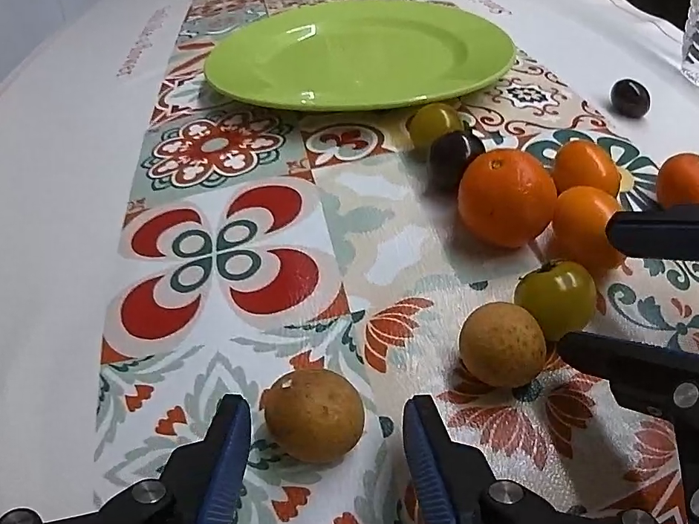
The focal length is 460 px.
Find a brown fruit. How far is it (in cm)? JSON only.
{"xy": [315, 414], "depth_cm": 11.8}
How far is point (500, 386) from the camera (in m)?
0.139
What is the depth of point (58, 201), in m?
0.242
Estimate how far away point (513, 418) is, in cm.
13.1
